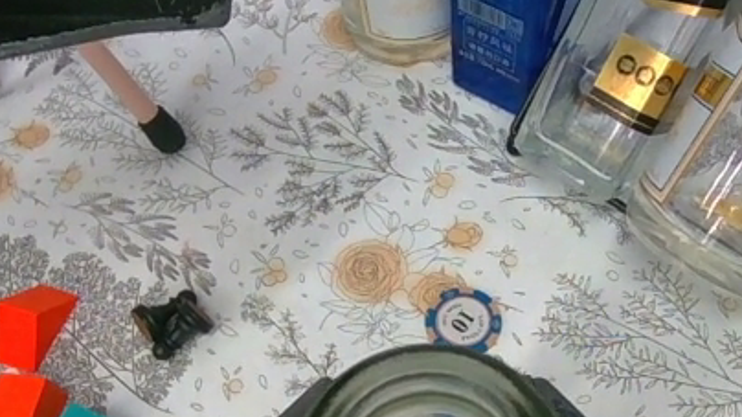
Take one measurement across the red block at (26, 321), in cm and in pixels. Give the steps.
Physical size ≈ 4.5 cm
Endpoints: (2, 362), (47, 286)
Size in pixels = √((47 − 2)² + (362 − 286)²) = 88 px
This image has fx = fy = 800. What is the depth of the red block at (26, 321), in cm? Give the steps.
Depth = focal length × physical size ÷ size in pixels = 800 × 4.5 ÷ 88 = 40.9 cm
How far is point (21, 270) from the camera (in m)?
0.441
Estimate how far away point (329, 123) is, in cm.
48.0
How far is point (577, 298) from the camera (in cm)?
42.1
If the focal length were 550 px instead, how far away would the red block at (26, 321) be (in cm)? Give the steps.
Depth = focal length × physical size ÷ size in pixels = 550 × 4.5 ÷ 88 = 28.1 cm
